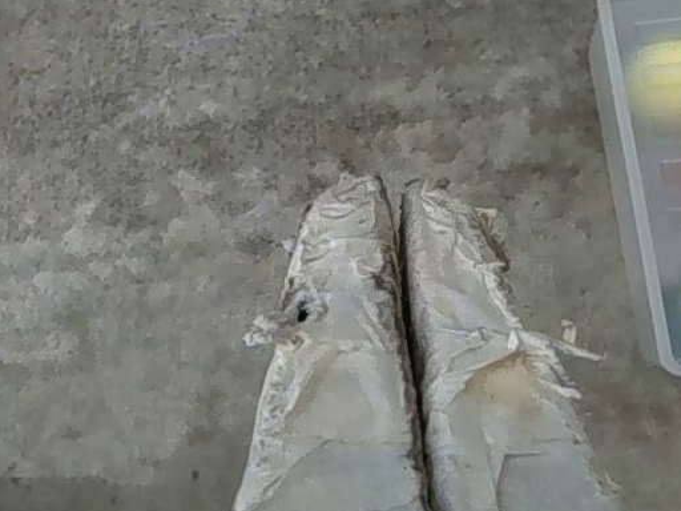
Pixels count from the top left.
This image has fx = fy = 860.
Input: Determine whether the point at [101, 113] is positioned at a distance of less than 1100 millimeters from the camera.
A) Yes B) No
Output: A) Yes
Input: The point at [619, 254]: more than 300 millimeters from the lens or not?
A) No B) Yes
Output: B) Yes
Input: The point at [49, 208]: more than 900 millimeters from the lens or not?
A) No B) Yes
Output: A) No
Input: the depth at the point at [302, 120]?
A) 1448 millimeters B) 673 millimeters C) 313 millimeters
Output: B) 673 millimeters
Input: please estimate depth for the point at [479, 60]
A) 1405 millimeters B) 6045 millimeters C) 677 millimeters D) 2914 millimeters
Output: C) 677 millimeters
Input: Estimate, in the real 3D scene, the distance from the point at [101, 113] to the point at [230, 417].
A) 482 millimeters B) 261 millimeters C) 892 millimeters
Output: B) 261 millimeters
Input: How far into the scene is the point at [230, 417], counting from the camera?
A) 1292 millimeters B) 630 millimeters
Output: B) 630 millimeters
